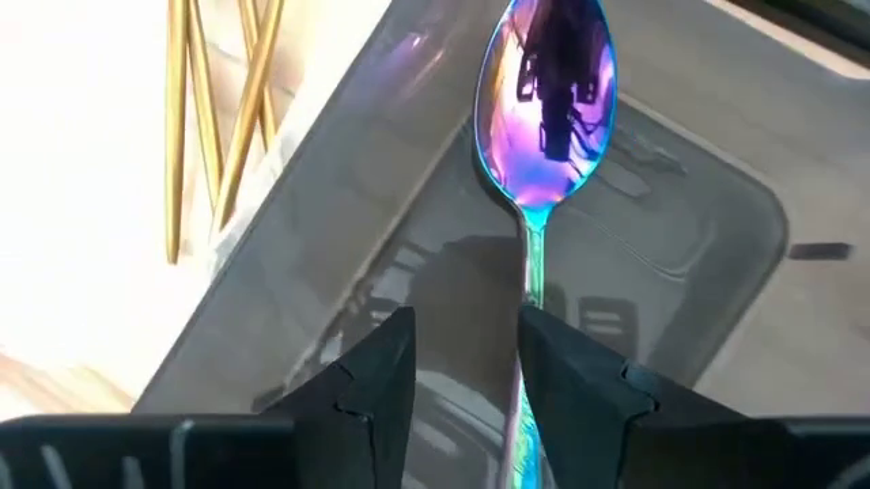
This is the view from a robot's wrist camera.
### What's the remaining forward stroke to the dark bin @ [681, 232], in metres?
The forward distance from the fingertips along the gripper's pointing direction to the dark bin @ [681, 232] is 0.051 m.

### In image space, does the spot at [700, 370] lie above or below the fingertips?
In the photo, the spot at [700, 370] is below the fingertips.

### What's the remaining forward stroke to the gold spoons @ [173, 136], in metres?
The forward distance from the fingertips along the gripper's pointing direction to the gold spoons @ [173, 136] is 0.086 m.

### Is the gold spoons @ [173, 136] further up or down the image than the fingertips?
In the image, the gold spoons @ [173, 136] appears further up.

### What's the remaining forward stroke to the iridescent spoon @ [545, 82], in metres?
The forward distance from the fingertips along the gripper's pointing direction to the iridescent spoon @ [545, 82] is 0.037 m.

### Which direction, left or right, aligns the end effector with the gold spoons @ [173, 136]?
The lateral correction needed for the gold spoons @ [173, 136] is to the left.

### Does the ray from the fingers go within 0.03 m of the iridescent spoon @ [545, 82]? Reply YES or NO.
NO

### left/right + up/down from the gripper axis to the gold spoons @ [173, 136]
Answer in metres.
The in-plane displacement from the gripper axis to the gold spoons @ [173, 136] amounts to 0.115 m to the left and 0.035 m up.

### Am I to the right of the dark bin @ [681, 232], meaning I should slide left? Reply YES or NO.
NO

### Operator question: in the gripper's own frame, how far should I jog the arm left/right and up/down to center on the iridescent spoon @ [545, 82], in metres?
In the gripper's frame, pointing the fingers straight at the iridescent spoon @ [545, 82] calls for a shift of 0.021 m to the right and 0.055 m up.

